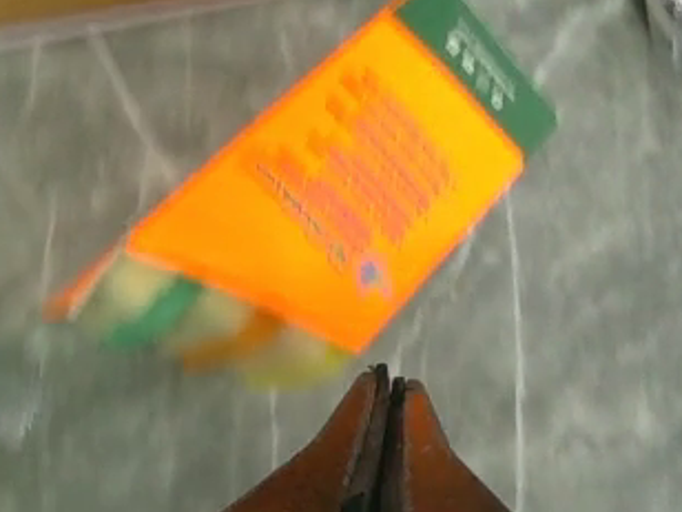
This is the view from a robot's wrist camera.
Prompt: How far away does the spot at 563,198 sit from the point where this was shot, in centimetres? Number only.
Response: 37.9

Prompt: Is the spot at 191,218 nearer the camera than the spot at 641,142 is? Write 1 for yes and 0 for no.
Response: 1

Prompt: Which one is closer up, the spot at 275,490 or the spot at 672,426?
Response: spot at 275,490

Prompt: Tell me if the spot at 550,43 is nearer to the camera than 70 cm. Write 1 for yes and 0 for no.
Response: 1

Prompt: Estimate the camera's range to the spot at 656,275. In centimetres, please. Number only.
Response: 39.5

